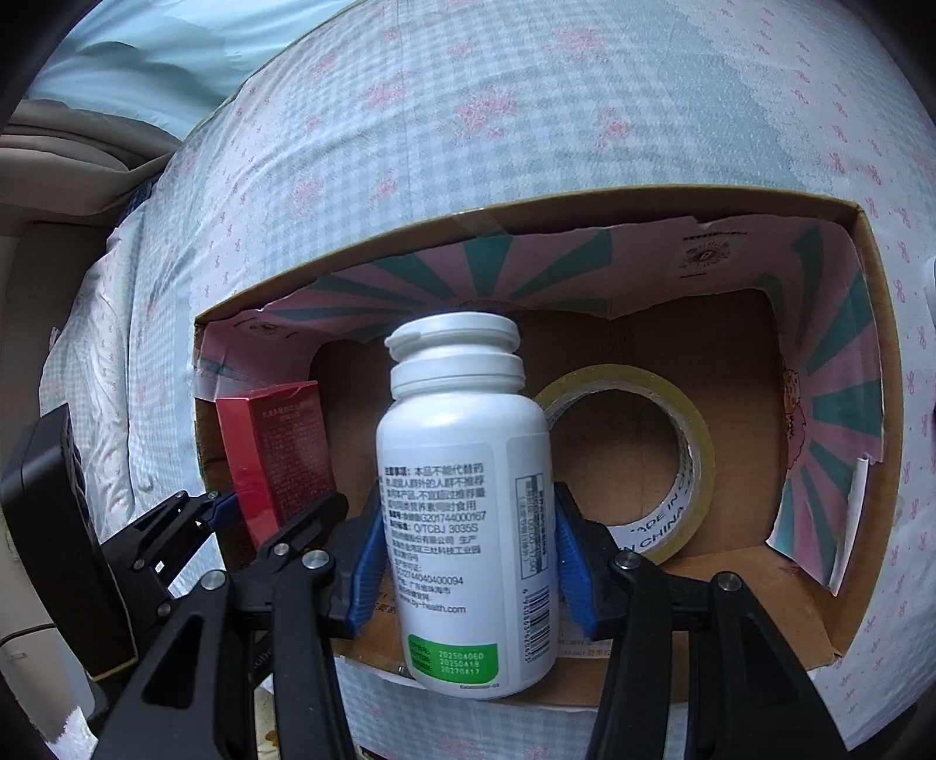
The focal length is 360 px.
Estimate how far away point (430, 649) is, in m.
0.081
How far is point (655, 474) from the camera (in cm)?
16.7
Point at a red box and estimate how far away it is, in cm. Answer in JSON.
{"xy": [275, 451], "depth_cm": 14.2}
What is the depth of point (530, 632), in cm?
8.2
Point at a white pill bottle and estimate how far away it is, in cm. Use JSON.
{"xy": [468, 503], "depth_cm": 8.2}
